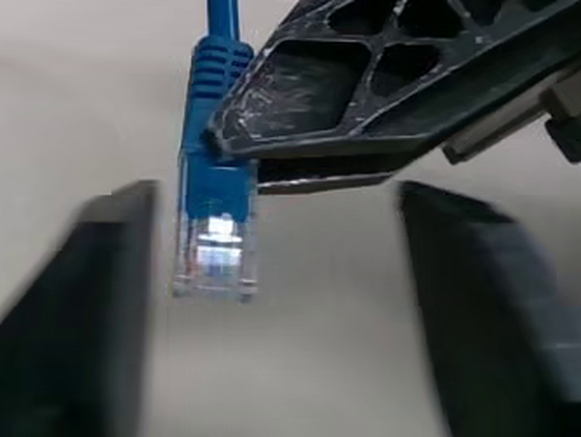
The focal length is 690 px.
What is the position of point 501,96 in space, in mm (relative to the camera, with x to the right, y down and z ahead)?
(31, -18, 106)

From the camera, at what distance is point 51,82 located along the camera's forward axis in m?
0.281

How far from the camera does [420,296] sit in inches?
3.79

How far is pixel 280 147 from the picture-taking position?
9.7 cm

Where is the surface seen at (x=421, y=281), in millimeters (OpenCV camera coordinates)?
(17, 8, 95)

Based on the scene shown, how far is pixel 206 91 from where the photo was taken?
0.343 feet

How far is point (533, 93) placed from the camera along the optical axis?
11.5 cm

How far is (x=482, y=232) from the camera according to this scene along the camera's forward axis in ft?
0.272

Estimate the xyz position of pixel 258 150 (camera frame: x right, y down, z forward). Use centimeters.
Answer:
(-0.5, -1.0, 9.6)

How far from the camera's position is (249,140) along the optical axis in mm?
96

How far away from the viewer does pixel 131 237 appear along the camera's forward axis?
8.4 cm

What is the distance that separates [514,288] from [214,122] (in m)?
0.045

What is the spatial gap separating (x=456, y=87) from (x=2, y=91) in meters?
0.226

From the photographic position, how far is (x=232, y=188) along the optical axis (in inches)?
3.73
